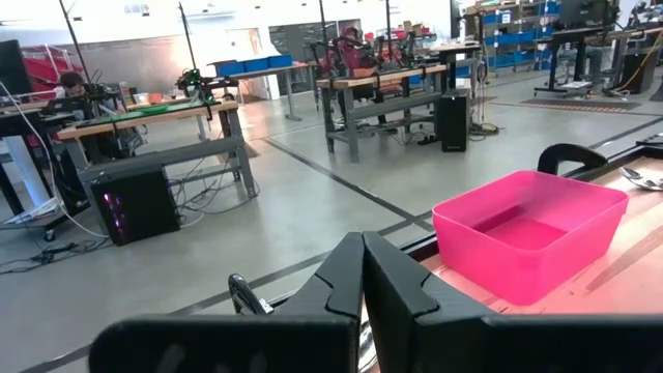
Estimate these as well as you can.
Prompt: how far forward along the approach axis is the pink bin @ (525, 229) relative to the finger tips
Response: 11.7 inches

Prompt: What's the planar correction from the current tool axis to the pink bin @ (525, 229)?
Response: Right 9.4 inches, then down 5.6 inches

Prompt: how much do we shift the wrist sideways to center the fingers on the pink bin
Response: Right 9.4 inches

